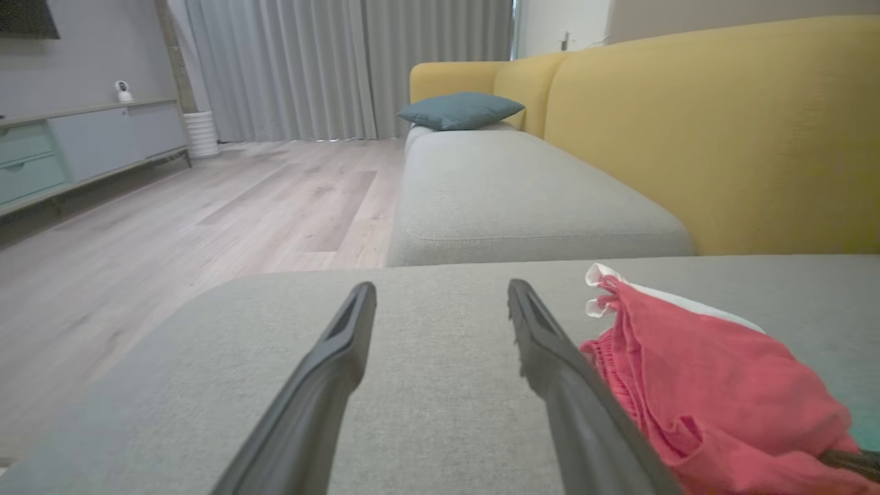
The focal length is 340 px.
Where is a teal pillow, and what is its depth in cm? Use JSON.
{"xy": [460, 111], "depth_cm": 155.0}
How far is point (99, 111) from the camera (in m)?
1.76
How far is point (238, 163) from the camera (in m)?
2.60
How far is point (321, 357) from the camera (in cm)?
7.2
